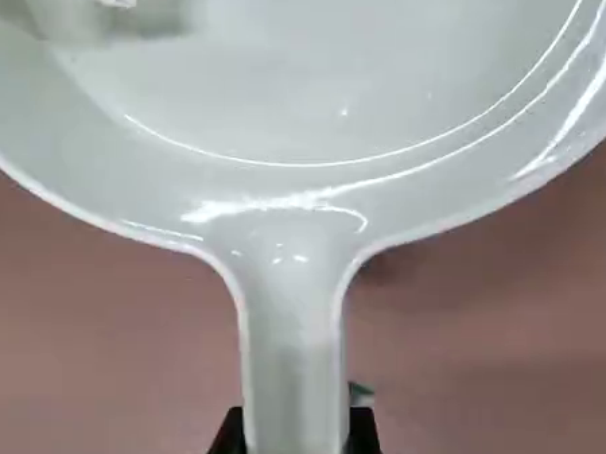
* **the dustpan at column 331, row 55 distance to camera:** 17.8 centimeters.
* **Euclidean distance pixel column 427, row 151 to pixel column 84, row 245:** 17.6 centimeters.
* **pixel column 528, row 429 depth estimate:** 26.4 centimeters.
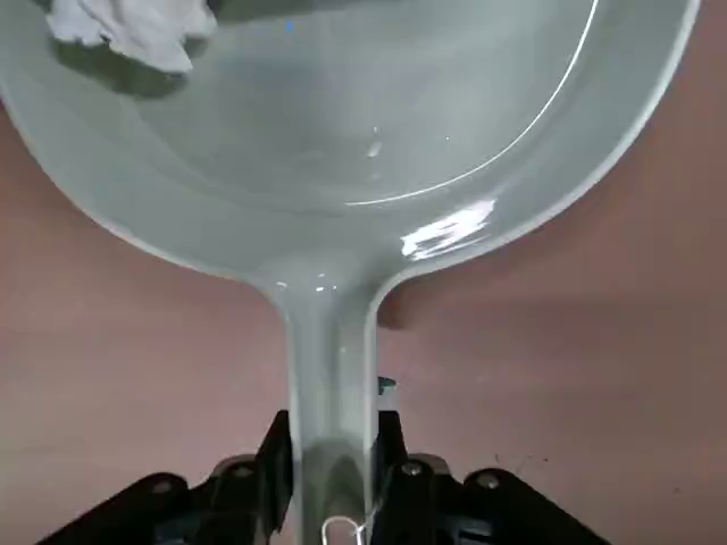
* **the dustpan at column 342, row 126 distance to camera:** 19.3 centimeters.
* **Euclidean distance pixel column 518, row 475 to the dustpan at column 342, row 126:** 22.9 centimeters.
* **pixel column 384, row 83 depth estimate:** 18.8 centimeters.
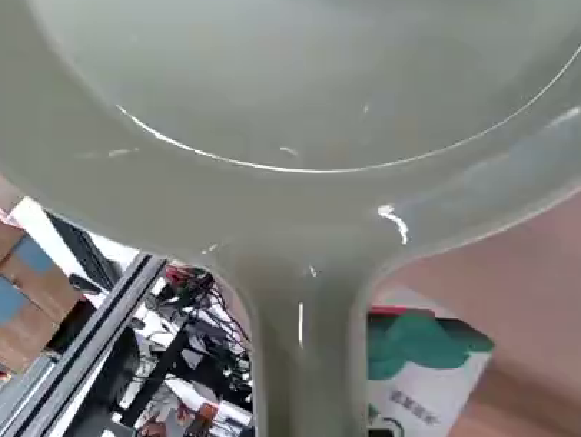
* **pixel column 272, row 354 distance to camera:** 13.2 centimeters.
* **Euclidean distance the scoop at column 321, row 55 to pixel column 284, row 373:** 10.3 centimeters.
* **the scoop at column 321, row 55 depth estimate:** 18.1 centimeters.
